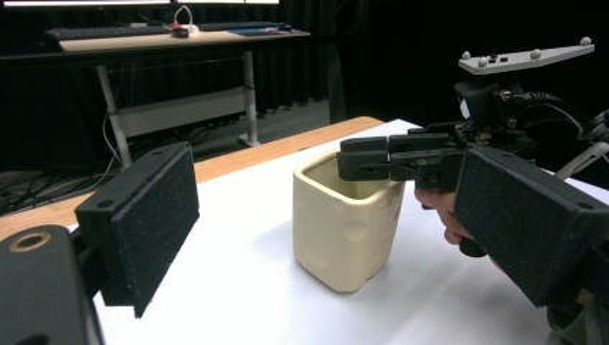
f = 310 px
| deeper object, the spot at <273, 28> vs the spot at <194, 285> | The spot at <273, 28>. |
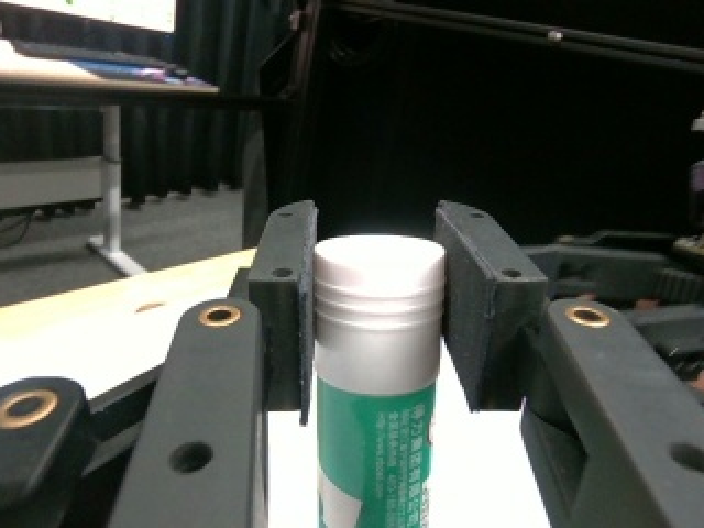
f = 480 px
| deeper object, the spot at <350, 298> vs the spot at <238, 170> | The spot at <238, 170>. |
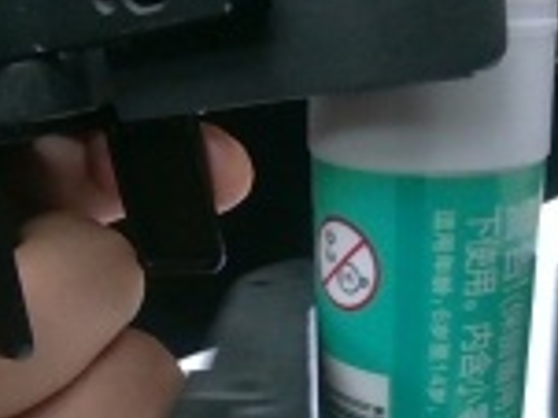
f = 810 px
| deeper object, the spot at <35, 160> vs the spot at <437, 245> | The spot at <35, 160>. |
